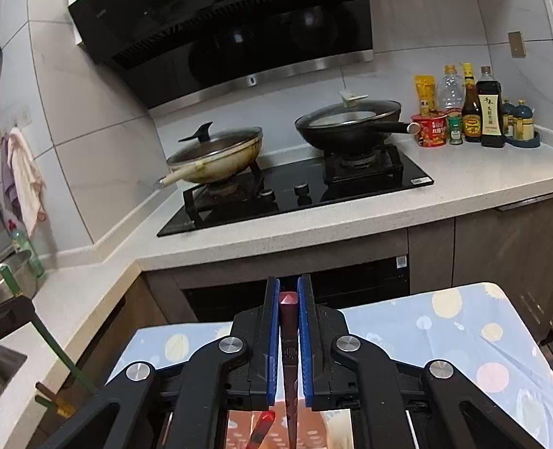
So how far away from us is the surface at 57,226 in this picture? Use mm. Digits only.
735
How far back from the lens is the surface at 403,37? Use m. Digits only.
0.892
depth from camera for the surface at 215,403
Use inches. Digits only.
2.1
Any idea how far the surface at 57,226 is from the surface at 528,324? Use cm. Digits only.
157.9
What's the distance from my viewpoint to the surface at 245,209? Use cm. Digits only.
81.3
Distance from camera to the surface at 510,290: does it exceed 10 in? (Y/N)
Y
